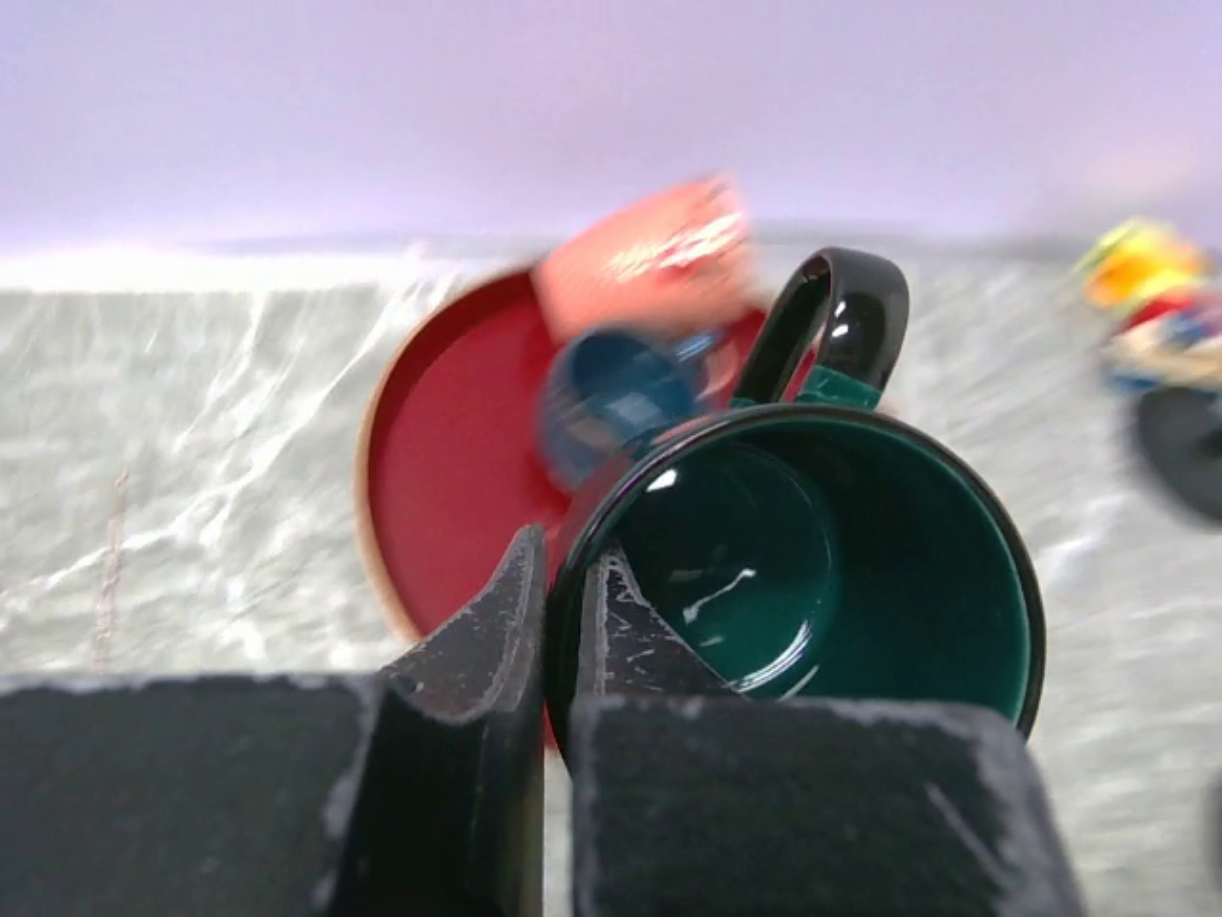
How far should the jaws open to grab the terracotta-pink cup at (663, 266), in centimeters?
About 7.2 centimeters, judging by the image.
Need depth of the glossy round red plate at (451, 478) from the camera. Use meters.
Its depth is about 0.391 meters.
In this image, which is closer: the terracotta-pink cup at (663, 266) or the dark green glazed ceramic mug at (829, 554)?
Pretty sure it's the dark green glazed ceramic mug.
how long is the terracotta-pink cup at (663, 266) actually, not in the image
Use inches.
close to 4.5 inches
